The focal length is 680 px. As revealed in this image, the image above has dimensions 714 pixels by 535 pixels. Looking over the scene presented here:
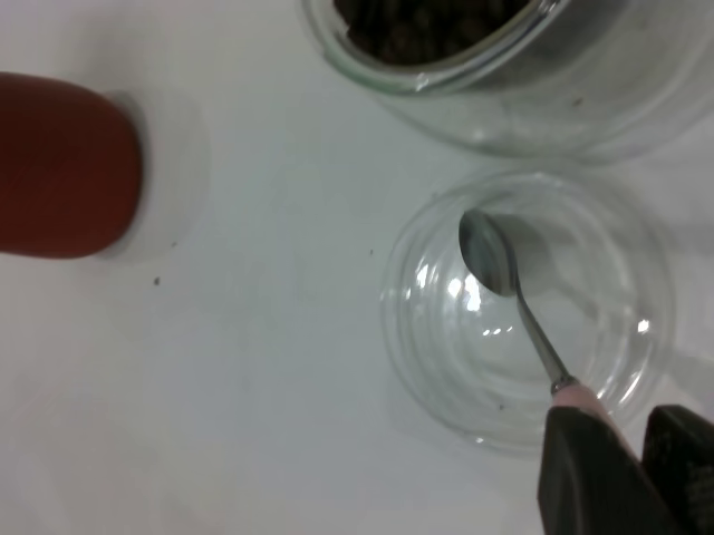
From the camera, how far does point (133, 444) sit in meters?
0.355

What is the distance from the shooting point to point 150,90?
0.352m

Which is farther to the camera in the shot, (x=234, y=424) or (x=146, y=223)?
(x=146, y=223)

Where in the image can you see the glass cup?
[491, 78]

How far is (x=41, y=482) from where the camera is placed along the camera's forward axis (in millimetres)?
423

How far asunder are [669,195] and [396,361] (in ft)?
0.345

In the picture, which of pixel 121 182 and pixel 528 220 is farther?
pixel 121 182

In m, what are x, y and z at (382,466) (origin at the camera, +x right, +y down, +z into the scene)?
(0.011, 0.070, 0.247)

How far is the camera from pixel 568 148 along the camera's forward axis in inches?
7.89

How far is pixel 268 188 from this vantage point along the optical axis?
0.953ft

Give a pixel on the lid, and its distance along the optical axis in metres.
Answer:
[446,357], 0.227 metres

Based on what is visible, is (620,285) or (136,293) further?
(136,293)

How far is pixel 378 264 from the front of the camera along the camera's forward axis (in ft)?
0.817

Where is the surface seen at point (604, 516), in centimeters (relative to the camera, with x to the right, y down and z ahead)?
(3.3, 3.2, 9.0)

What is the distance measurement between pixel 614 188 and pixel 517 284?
38 millimetres

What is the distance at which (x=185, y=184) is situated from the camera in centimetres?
33.0

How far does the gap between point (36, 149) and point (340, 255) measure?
0.161 metres

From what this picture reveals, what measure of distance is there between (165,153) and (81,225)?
0.057 m

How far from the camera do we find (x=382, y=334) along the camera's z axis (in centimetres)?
24.7
